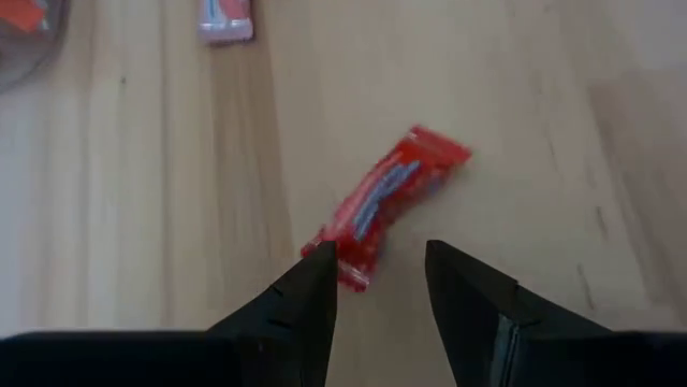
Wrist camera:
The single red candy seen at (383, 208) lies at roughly 12 cm from the camera.
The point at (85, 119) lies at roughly 16 cm from the camera.
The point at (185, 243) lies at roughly 13 cm from the camera.
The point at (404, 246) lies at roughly 12 cm from the camera.
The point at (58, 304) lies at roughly 14 cm from the camera.
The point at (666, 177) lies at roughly 11 cm from the camera.
